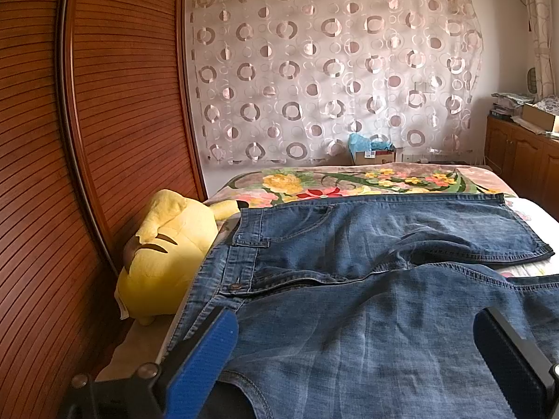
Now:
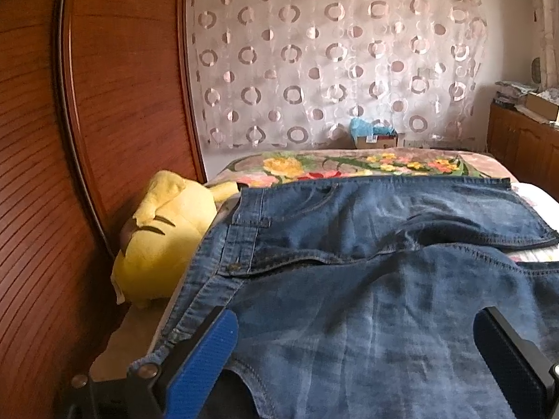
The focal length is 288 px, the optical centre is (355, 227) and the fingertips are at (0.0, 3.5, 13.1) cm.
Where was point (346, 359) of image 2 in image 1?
[340, 374]
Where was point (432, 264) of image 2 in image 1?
[422, 283]
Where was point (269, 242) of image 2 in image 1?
[268, 263]
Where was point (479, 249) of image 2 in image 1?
[470, 267]
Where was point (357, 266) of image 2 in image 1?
[351, 286]
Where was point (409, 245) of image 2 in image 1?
[401, 264]
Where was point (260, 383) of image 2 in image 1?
[260, 396]
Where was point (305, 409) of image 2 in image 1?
out of view
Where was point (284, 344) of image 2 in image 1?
[282, 360]
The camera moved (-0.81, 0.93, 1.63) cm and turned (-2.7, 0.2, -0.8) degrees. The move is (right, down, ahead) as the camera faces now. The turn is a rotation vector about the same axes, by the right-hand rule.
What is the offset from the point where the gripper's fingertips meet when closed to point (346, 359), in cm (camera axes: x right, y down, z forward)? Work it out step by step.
Same point in image 1: (340, 374)
Lens distortion: too large to triangulate
Depth by eye ≈ 21.9 cm
Right of the camera ≈ -0.7 cm
Down from the camera ≈ 10.9 cm
From the fingertips = (right, down, depth) - fingertips = (-0.7, 10.9, 21.9) - (0.0, 3.5, 13.1) = (-0.7, 7.4, 8.8) cm
Would closing now pinch that exact spot? no
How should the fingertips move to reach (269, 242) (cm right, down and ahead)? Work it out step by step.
Same point in image 1: (268, 263)
Lens distortion: small
Corrected for the turn = (268, 263) rotated by (2.7, -0.2, 0.8) degrees = (267, 248)
Shift in y = 248 - 242 = 6 px, too small to triangulate
Depth by eye ≈ 37.4 cm
Right of the camera ≈ -11.5 cm
Down from the camera ≈ 2.1 cm
From the fingertips = (right, down, depth) - fingertips = (-11.5, 2.1, 37.4) - (0.0, 3.5, 13.1) = (-11.5, -1.4, 24.3) cm
Would closing now pinch that exact spot? no
